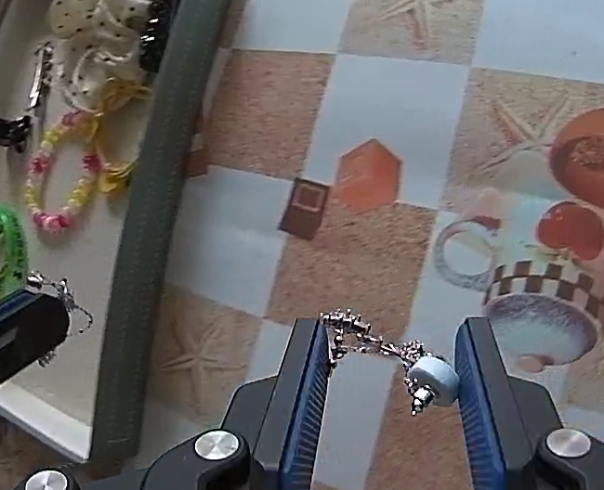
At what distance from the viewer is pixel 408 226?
0.231 meters

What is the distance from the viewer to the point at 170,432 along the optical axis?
276 millimetres

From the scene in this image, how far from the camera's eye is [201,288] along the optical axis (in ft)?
0.912

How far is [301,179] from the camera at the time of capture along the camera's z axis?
25.9cm

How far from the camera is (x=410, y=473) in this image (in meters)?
0.216

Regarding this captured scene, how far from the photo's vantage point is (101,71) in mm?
303

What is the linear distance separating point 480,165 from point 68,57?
245 millimetres

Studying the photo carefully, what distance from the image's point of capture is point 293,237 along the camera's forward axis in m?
0.257

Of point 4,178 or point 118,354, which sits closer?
point 118,354

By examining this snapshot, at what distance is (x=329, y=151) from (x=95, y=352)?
0.570ft

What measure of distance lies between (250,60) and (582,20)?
0.165 m

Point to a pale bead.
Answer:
(418, 371)

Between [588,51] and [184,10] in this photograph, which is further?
[184,10]

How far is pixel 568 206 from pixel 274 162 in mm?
135

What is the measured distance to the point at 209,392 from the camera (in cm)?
26.8

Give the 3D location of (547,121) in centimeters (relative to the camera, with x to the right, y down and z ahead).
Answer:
(9.7, -4.9, 20.8)

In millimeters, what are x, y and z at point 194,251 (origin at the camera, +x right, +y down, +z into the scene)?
(-54, 3, 283)

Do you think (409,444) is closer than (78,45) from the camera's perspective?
Yes
